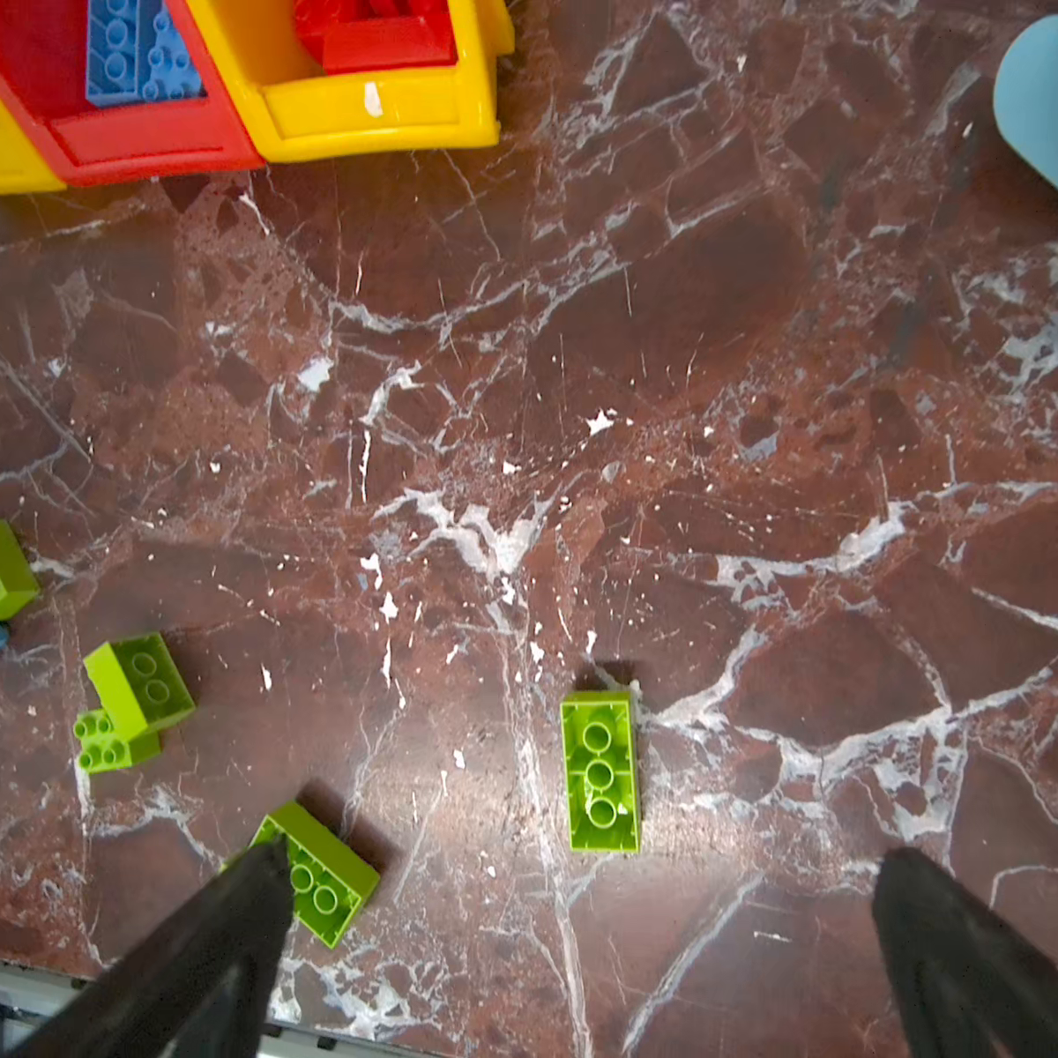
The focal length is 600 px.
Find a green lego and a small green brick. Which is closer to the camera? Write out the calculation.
Green lego: pixel (605, 821), depth ≈ 27.2 cm
Small green brick: pixel (134, 677), depth ≈ 32.1 cm
Compare the depths: 27.2 < 32.1
Closer: green lego
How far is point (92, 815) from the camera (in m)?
0.357
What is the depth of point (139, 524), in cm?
34.6
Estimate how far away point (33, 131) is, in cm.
29.5
